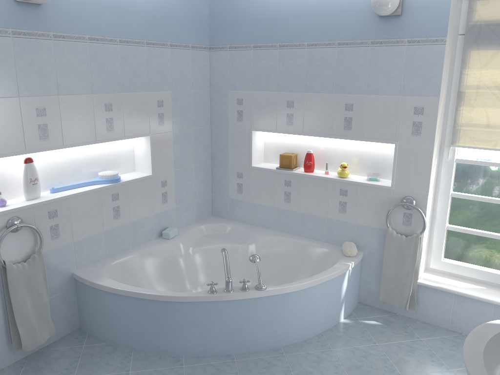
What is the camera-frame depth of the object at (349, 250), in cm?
339.0
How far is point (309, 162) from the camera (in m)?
3.610
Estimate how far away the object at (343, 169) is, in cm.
347.9
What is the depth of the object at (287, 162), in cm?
376.8
